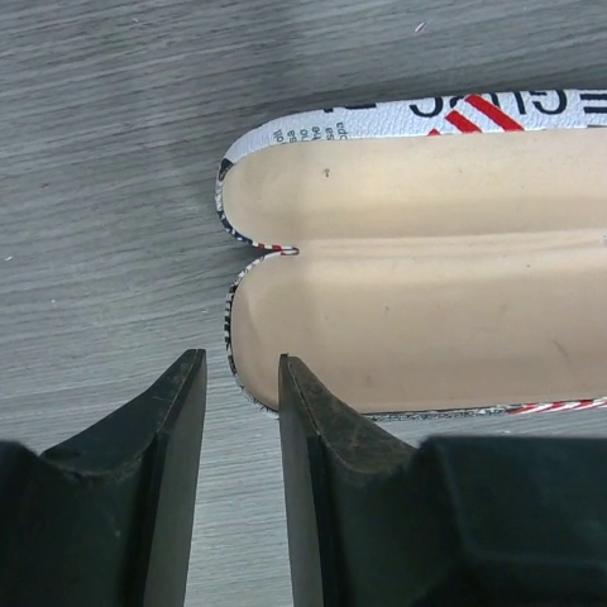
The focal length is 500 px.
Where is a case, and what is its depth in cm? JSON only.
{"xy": [444, 272], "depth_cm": 16.5}
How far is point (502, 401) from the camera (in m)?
0.148
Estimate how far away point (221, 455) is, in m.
0.221
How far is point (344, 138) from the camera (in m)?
0.129
